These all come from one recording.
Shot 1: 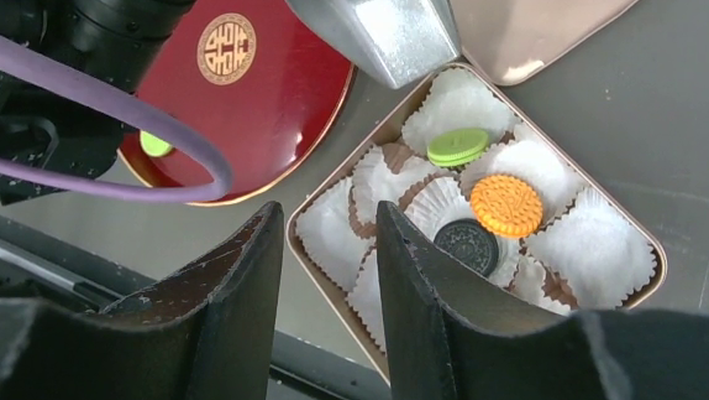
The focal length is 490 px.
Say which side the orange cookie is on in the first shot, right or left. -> right
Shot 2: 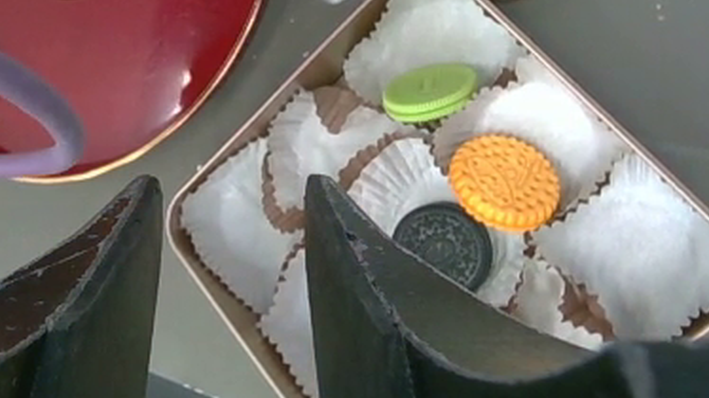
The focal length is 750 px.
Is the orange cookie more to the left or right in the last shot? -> right
